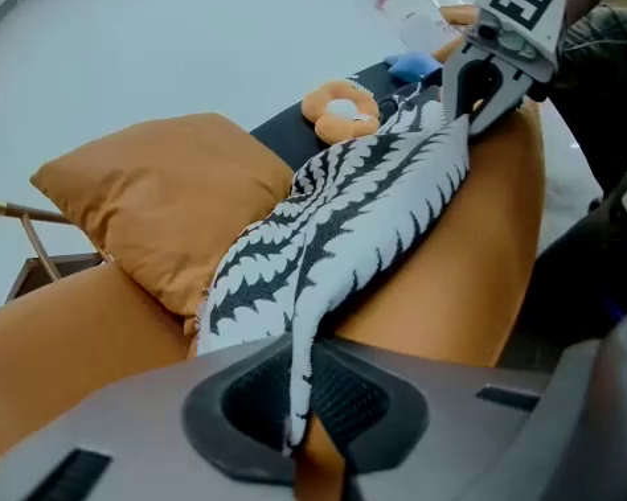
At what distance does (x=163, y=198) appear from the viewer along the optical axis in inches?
9.46

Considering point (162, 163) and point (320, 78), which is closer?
point (162, 163)

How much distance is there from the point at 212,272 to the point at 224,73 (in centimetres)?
79.4

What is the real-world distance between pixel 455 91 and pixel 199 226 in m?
0.372

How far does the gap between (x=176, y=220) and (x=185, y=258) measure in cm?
6.0

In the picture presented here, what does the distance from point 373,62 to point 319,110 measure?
2.187 feet

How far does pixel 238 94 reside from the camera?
58.7 centimetres

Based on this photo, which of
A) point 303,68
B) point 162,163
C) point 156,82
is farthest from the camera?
point 303,68

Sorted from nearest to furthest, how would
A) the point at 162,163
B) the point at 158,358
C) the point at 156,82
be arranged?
the point at 158,358
the point at 162,163
the point at 156,82

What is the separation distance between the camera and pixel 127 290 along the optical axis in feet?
0.681

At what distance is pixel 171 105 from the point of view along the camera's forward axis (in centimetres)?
49.5

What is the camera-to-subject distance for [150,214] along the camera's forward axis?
0.223 metres

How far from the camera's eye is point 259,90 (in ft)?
2.021

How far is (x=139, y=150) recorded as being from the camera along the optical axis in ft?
0.780

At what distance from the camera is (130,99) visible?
425 millimetres

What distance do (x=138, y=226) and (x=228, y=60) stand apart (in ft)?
2.636

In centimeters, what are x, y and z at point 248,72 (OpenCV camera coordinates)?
(-24.5, -70.5, 58.6)

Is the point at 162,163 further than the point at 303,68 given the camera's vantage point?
No

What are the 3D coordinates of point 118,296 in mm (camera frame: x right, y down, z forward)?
(-257, 67, 193)

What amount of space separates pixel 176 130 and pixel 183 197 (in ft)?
0.665

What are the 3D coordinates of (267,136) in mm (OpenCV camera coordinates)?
(-149, -383, 595)

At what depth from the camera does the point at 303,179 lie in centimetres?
43.4

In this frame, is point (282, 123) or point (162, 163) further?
point (282, 123)
